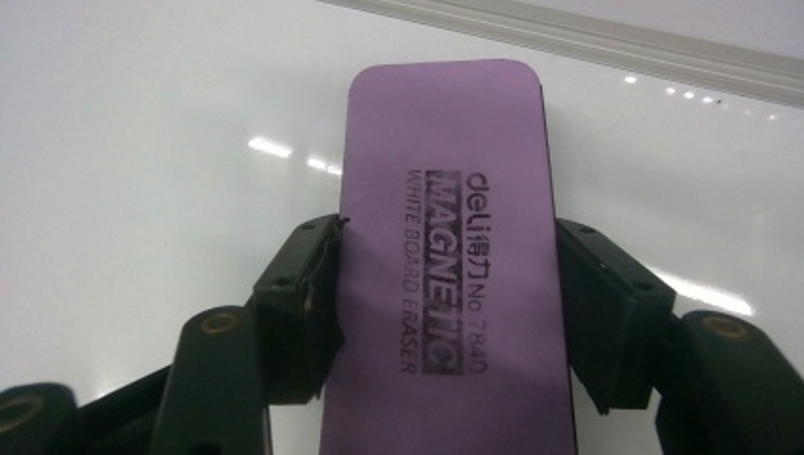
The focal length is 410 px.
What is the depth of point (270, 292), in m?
0.068
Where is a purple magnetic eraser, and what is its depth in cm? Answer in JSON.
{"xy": [448, 383], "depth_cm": 7.8}
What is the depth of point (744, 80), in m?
0.133
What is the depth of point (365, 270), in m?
0.086
